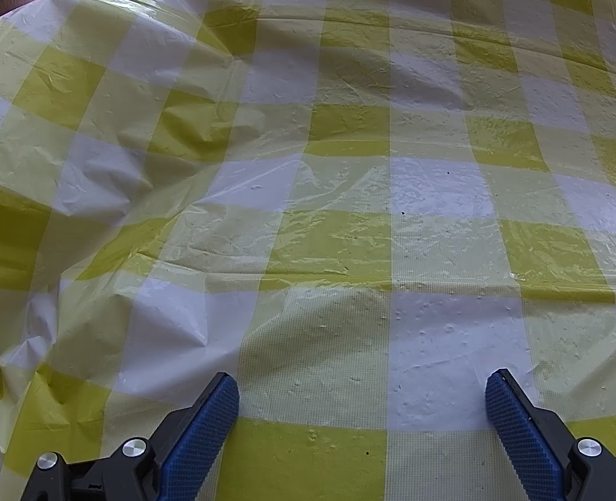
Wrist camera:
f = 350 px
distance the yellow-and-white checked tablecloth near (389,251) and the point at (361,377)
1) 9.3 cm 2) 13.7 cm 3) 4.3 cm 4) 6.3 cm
4
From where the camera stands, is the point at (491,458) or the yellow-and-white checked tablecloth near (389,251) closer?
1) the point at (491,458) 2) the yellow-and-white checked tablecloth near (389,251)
1
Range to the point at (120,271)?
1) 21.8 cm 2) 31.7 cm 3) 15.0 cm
3
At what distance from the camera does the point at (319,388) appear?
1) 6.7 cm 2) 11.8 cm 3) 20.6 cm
2
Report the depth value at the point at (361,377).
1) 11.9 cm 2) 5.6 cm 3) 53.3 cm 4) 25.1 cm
1
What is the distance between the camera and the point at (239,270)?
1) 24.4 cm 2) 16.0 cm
2
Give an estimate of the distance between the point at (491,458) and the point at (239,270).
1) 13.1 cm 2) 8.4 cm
1
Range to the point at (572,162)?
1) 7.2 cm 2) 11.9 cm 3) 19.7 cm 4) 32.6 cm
3
